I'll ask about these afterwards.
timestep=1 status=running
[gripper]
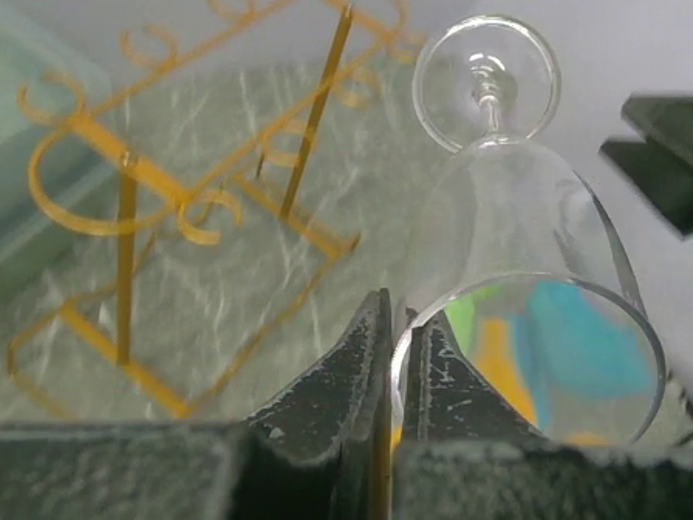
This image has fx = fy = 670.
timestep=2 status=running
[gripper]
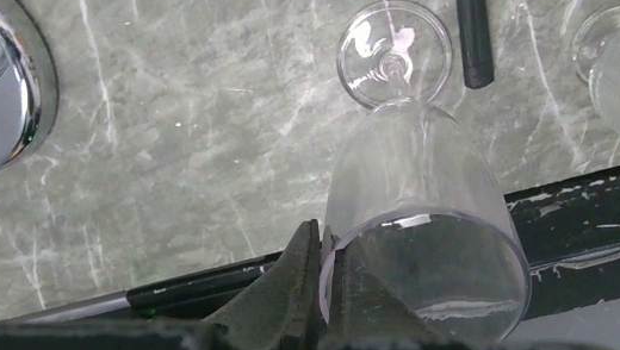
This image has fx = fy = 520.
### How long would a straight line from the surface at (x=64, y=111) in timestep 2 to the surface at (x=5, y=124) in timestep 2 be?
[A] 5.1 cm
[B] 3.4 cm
B

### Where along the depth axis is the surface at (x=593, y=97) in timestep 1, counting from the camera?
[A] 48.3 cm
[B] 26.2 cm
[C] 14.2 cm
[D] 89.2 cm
D

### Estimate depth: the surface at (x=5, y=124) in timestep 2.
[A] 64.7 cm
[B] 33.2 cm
B

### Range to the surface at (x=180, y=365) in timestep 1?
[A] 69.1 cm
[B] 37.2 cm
A

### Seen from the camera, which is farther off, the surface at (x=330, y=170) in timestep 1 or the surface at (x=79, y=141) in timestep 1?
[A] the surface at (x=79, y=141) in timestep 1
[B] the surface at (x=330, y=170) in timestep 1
B

